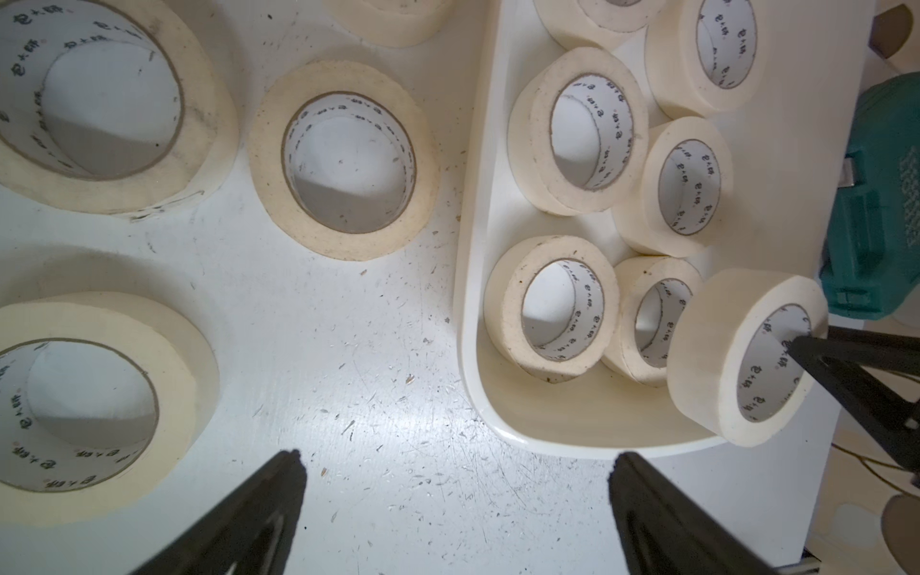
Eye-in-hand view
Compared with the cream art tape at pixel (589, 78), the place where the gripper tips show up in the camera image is lower.
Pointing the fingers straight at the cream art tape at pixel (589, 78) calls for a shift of 10.2 cm right and 11.0 cm up.
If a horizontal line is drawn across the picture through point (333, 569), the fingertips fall above it.
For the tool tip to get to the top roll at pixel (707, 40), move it 24.4 cm right, 14.7 cm up and 31.9 cm forward.
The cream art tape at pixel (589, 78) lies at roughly 25.0 cm from the camera.
